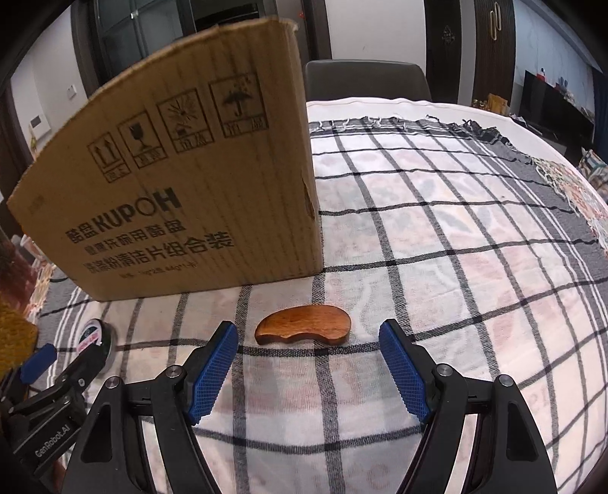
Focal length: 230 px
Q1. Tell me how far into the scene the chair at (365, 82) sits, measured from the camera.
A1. 0.481m

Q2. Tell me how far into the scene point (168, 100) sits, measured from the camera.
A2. 0.058m

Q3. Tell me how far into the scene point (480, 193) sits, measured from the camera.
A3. 0.203m

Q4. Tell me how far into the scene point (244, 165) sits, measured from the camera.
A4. 0.088m

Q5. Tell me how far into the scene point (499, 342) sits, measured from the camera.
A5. 0.111m

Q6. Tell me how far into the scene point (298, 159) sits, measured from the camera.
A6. 0.090m

